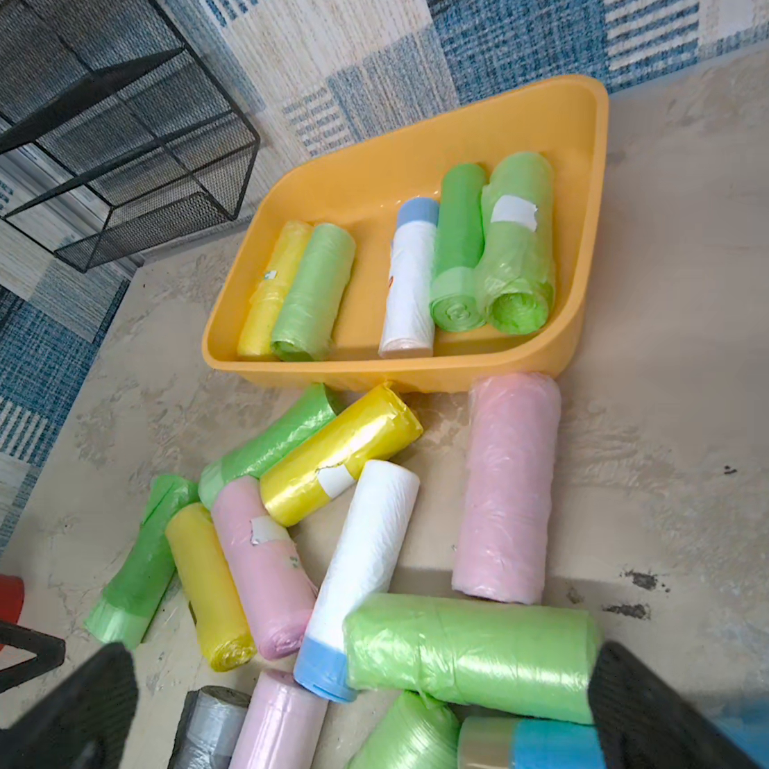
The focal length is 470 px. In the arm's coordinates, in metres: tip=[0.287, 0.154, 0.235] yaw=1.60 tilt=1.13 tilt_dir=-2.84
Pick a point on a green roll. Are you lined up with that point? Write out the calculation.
Green roll: at (510, 657)
Going straight down, the gripper lands at: (552, 723)
Error right in the picture ~ -0.012 m
Error up in the picture ~ 0.026 m
Picture right, in the arm's axes = (cos(yaw), sin(yaw)) = (cos(1.60), sin(1.60)) = (-0.029, 1.000)
Picture up, in the arm's axes = (-sin(yaw), cos(yaw)) = (-1.000, -0.029)
Move = error right * picture right + error up * picture up = -0.012 * (-0.029, 1.000) + 0.026 * (-1.000, -0.029) = (-0.026, -0.013) m
Goal = tip + move = (0.287, 0.154) + (-0.026, -0.013) = (0.261, 0.141) m
Length of the move = sqrt((-0.026)**2 + (-0.013)**2) = 0.029 m
Lined up (within 0.02 m)? 0.029 >= 0.02, so no
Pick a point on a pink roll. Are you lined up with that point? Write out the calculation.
Pink roll: at (515, 403)
Going straight down, the gripper lands at: (552, 723)
Error right in the picture ~ 0.017 m, after correcting for the viewing angle (in raw pixels, the point is left of the landing spot)
Error up in the picture ~ 0.161 m
Picture right, in the arm's axes = (cos(yaw), sin(yaw)) = (cos(1.60), sin(1.60)) = (-0.029, 1.000)
Picture up, in the arm's axes = (-sin(yaw), cos(yaw)) = (-1.000, -0.029)
Move = error right * picture right + error up * picture up = 0.017 * (-0.029, 1.000) + 0.161 * (-1.000, -0.029) = (-0.161, 0.012) m
Goal = tip + move = (0.287, 0.154) + (-0.161, 0.012) = (0.126, 0.166) m
Length of the move = sqrt((-0.161)**2 + 0.012**2) = 0.161 m
Lined up (within 0.02 m)? 0.161 >= 0.02, so no
